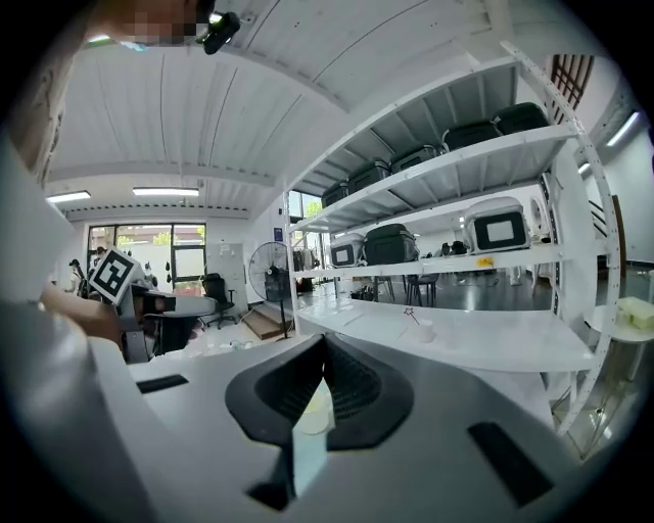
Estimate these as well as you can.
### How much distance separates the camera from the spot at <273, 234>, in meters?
I'd say 4.708 m.

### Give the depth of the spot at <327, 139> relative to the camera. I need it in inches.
Close to 67.7 in.

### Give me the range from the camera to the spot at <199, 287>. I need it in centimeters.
Estimated at 324.1 cm.

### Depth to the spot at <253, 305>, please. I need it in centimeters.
I'd say 370.3 cm.

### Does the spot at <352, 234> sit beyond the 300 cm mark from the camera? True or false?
false

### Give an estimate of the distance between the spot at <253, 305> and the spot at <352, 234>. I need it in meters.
Looks like 3.610 m.

